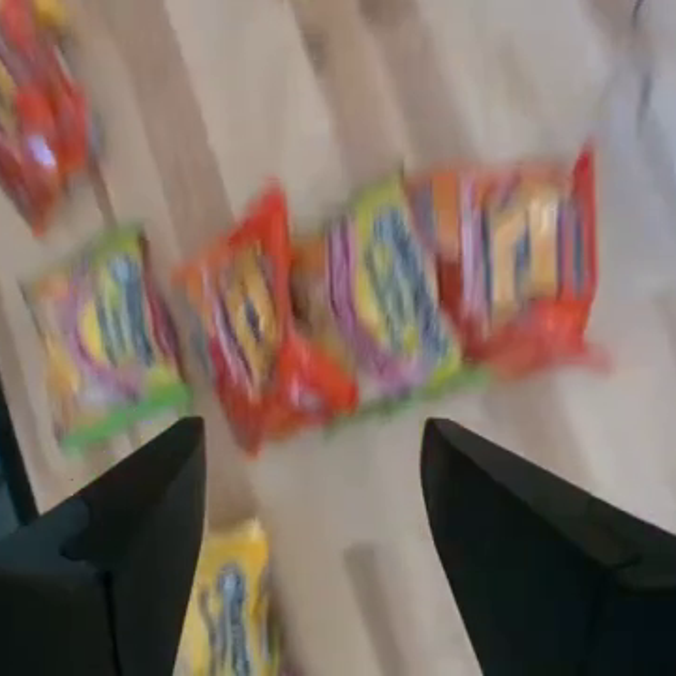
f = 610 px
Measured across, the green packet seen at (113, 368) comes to 9.3 cm.
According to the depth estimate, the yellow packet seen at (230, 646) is 38.5 cm from the camera.
